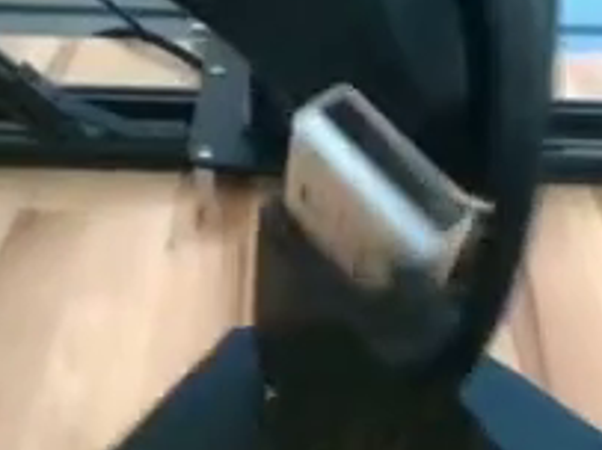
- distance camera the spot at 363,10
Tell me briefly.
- Depth: 3.4 inches.
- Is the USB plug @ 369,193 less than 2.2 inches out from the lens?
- nope
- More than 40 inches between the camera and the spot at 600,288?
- nope
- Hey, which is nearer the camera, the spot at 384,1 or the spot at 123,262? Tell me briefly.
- The spot at 384,1 is nearer the lens.
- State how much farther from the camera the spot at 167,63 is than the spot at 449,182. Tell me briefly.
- Depth difference is 23.9 inches.
